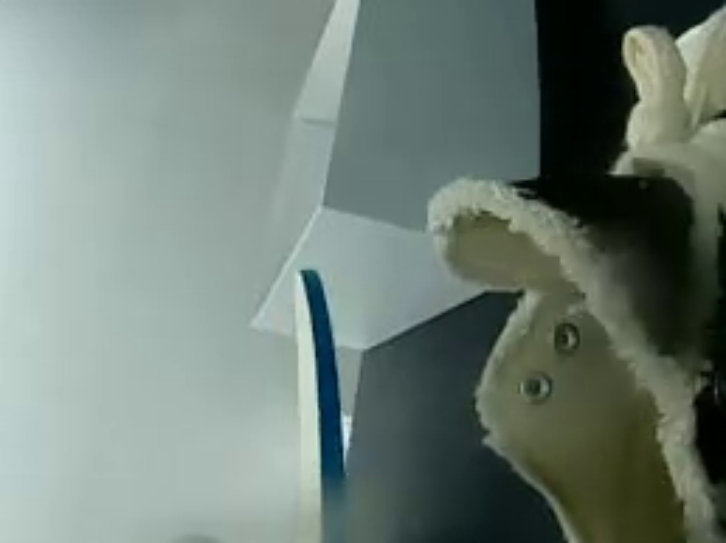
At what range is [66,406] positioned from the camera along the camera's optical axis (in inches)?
53.51

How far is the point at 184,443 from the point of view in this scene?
1415 mm

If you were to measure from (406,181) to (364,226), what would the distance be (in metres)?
0.038

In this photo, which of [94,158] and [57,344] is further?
[94,158]

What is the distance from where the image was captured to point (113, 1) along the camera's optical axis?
65.28 inches

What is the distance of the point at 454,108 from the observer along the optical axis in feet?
1.260

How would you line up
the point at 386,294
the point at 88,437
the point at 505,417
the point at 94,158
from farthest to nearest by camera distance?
the point at 94,158
the point at 88,437
the point at 386,294
the point at 505,417

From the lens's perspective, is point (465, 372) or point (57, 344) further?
point (57, 344)

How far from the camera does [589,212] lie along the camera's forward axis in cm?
12.0

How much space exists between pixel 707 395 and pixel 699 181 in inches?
2.26

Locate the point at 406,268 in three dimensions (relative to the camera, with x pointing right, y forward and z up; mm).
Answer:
(30, 413, 2)

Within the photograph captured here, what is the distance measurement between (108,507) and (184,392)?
0.362 metres

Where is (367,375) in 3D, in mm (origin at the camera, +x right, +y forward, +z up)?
(5, 672, -119)

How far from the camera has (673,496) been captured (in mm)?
173

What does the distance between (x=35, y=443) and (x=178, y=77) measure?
110.3cm

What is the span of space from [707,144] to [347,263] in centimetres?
30.0

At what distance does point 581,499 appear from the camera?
0.167 metres

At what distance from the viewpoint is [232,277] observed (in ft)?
5.083

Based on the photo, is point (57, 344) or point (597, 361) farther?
point (57, 344)

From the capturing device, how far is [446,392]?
0.453 m

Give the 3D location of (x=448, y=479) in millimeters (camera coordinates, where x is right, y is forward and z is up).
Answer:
(64, 407, -148)

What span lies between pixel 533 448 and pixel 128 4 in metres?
1.923

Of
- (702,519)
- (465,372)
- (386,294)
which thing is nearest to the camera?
(702,519)
